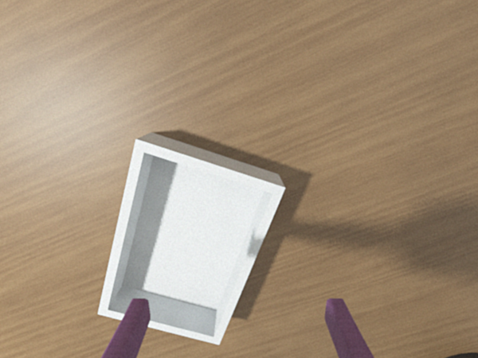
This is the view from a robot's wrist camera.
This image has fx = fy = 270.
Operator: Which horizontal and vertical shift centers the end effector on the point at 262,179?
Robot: right: 1.5 cm / up: 4.0 cm
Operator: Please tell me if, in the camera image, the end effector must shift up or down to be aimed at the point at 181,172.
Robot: up
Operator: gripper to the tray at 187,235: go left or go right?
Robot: left
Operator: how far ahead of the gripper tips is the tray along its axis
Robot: 8.4 cm
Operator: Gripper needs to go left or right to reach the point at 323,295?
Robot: right
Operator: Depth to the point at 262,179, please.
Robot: 16.6 cm
